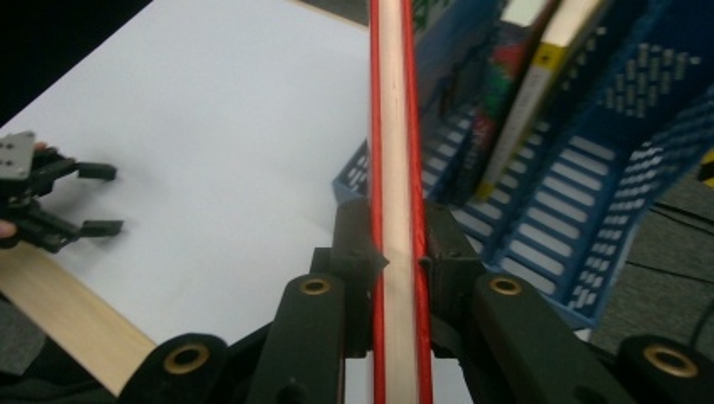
> Estimate the true distance between the blue rack at (581,219) and the red book at (393,167). Reply in plain English.
approx 39.9 centimetres
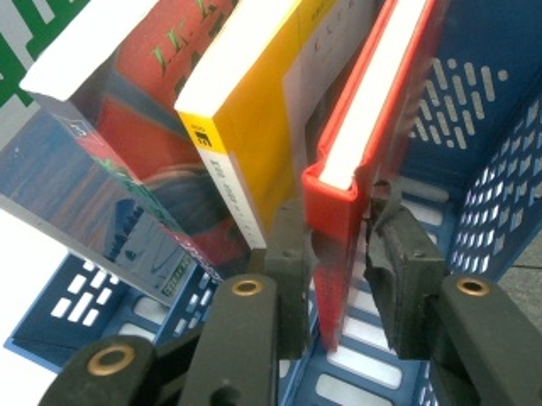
> Estimate the true distance between pixel (215,313) and pixel (161,215). Reply in plain English.
approx 9.8 centimetres
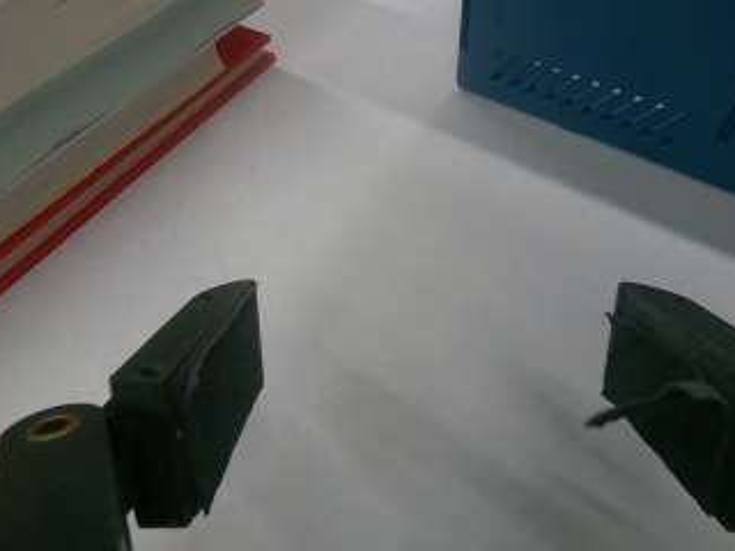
> Estimate the true distance between the stacked books at (40,127) and pixel (435,70). Reply in plain English.
approx 12.8 centimetres
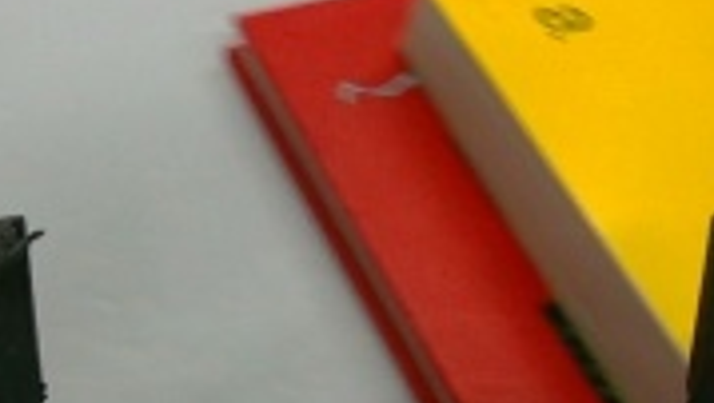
> Estimate the true distance between pixel (660,177) and the red book at (392,201). Reply in plain English.
approx 4.0 centimetres
